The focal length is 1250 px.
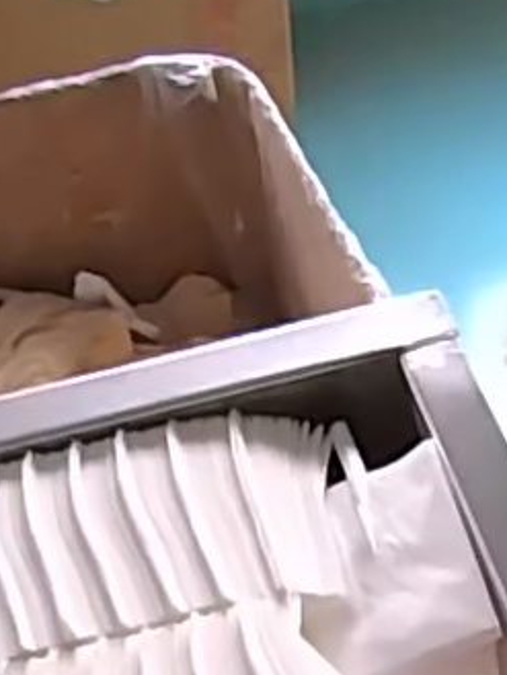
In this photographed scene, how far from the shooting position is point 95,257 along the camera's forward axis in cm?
116.2

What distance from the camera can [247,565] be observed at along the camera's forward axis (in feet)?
1.791

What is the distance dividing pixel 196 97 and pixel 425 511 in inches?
23.75

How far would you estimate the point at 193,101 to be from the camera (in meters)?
1.076

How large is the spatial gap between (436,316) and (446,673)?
0.168 m

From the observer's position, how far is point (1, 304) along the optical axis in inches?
43.71

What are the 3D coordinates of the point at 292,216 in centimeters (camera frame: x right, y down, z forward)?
(3.1, -9.7, 99.3)

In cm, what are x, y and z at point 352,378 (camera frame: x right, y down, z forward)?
(4.8, 2.0, 60.7)

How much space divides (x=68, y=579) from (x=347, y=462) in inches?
5.48

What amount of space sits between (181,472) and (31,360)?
20.64 inches

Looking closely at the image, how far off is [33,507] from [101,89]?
561 millimetres

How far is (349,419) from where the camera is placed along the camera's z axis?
606mm

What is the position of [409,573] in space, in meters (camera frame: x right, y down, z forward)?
(0.068, 0.102, 0.548)

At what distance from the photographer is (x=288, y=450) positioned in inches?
23.28

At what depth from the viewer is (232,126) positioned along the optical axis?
3.656 ft

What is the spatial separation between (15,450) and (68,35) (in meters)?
1.313

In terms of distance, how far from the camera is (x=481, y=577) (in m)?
0.531

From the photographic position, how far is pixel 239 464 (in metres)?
0.579
